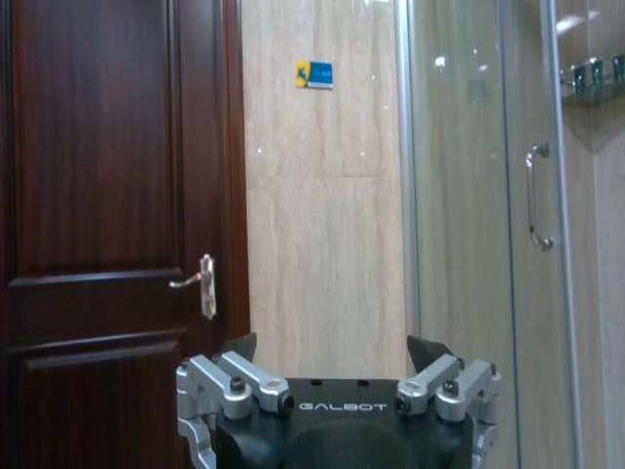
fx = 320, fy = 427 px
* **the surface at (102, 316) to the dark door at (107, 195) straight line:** 26.1 cm
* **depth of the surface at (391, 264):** 102.5 cm
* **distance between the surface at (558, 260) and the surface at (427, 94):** 55.2 cm
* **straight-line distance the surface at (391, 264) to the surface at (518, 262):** 40.3 cm
